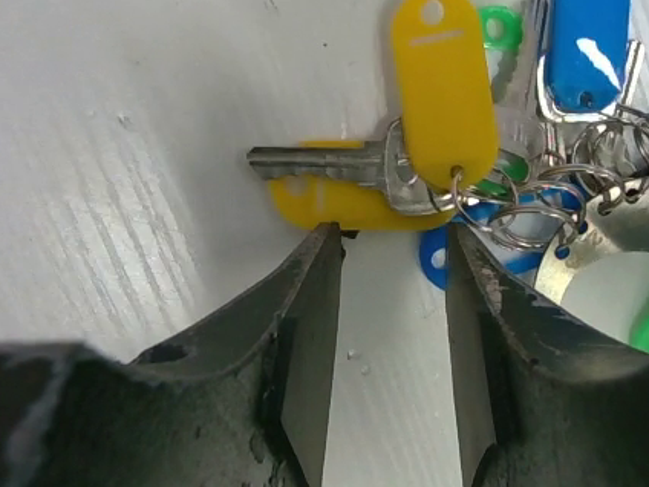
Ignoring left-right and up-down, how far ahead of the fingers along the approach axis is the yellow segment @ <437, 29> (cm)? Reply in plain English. 3.7 cm forward.
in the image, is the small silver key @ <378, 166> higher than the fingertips Yes.
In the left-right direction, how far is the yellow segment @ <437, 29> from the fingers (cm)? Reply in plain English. Around 1.2 cm to the right.
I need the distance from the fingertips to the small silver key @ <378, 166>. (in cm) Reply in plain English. Close to 1.7 cm.
